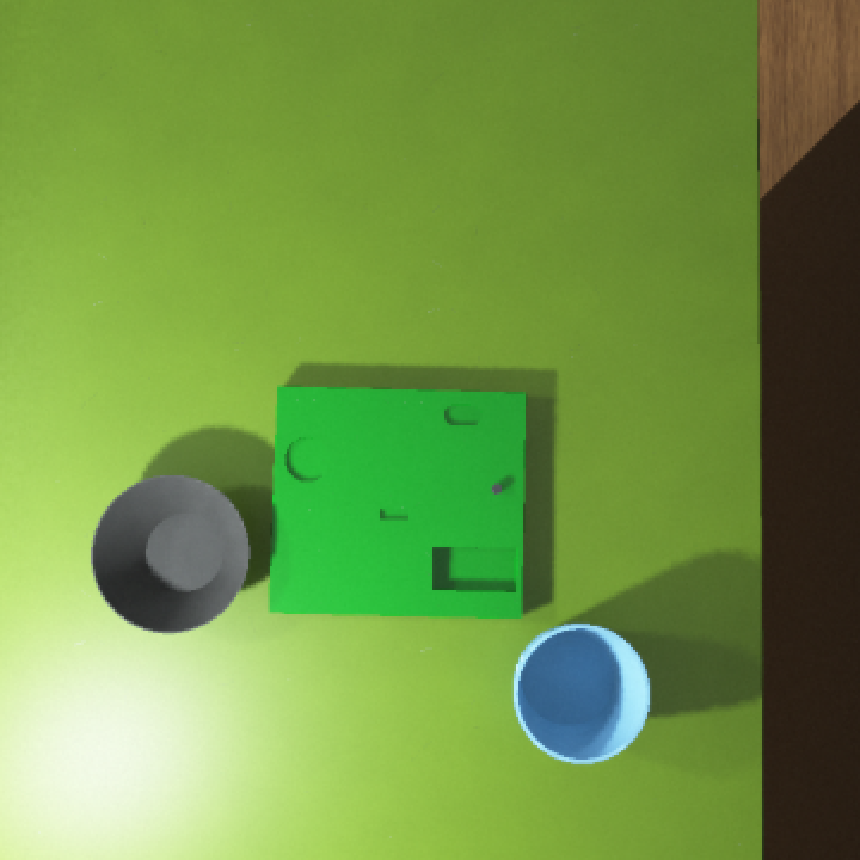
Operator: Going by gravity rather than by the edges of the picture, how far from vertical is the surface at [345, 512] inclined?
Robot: ~90°.
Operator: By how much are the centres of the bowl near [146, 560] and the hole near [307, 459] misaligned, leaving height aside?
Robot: ~12.9 centimeters.
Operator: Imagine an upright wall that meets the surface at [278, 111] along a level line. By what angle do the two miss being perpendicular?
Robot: ~0°.
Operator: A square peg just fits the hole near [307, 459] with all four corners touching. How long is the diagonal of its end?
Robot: ~3.7 centimeters.
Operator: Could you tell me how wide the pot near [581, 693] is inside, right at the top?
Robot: ~9.6 centimeters.
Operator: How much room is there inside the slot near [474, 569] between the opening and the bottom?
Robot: ~1.6 centimeters.
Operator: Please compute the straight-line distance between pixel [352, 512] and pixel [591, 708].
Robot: ~25.5 centimeters.
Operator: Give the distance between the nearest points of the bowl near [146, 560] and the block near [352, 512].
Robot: ~2.5 centimeters.
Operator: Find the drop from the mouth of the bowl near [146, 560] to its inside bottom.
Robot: ~5.0 centimeters.
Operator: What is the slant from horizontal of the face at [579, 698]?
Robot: ~0°.
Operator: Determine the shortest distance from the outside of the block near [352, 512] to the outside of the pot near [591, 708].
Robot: ~1.8 centimeters.
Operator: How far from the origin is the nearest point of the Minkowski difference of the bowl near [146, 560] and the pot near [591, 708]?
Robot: ~22.3 centimeters.
